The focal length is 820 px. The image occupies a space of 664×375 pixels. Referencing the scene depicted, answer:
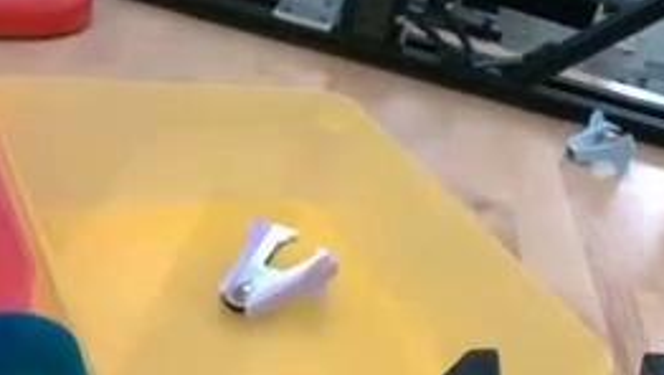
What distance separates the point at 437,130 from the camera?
65.3cm

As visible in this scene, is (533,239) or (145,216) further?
(533,239)

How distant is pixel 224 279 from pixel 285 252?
0.143ft

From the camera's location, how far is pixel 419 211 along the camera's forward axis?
1.363 ft

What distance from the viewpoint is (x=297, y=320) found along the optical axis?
399 mm

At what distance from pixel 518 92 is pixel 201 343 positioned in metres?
0.463

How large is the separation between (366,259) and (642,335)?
164mm

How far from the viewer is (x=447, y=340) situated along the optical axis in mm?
395

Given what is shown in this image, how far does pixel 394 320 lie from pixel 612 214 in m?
0.250

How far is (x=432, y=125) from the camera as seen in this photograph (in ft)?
2.157

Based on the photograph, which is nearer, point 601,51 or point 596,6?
point 601,51

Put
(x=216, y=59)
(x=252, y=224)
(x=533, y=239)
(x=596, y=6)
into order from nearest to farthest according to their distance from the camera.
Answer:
1. (x=252, y=224)
2. (x=533, y=239)
3. (x=216, y=59)
4. (x=596, y=6)

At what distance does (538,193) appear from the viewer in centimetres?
58.8

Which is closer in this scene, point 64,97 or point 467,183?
point 64,97

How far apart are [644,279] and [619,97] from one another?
0.328m

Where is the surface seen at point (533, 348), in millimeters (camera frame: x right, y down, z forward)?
(87, 69, 342)

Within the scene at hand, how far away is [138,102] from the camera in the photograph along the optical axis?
436 millimetres

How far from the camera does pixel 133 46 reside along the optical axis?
0.657m

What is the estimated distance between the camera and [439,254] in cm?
40.1

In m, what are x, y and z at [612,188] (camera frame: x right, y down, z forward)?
(0.223, 0.000, 0.629)

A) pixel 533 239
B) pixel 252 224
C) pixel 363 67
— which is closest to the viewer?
pixel 252 224

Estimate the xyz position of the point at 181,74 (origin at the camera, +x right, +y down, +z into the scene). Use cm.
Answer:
(-10.5, -8.1, 63.3)

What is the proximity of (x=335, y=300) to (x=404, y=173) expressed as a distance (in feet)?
0.241
